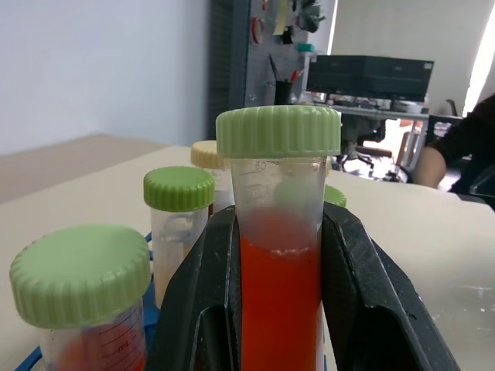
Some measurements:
Prompt: How long does the ribbed pale green cap @ 271,131 measure from end to end, in millimetres? Roughly is fine.
Response: Best guess, 31mm.

